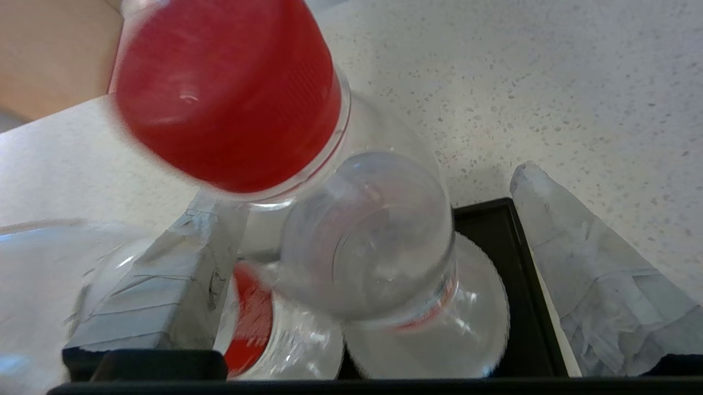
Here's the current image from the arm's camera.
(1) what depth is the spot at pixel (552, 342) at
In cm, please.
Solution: From the lens, the spot at pixel (552, 342) is about 18.4cm away.
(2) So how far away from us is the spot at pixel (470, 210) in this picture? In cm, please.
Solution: The spot at pixel (470, 210) appears at a camera distance of 21.9cm.
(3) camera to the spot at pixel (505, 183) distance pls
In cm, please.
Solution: From the viewpoint of this photo, the spot at pixel (505, 183) is 22.1cm away.
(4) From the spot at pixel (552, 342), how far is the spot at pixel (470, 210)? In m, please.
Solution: Between the spot at pixel (552, 342) and the spot at pixel (470, 210), the distance is 0.083m.
